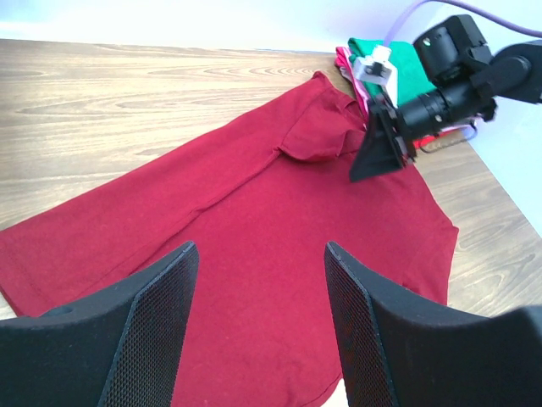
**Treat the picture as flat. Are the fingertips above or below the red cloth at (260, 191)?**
Below

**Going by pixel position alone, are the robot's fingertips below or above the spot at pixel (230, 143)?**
Below

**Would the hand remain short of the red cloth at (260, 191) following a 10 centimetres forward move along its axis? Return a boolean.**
True

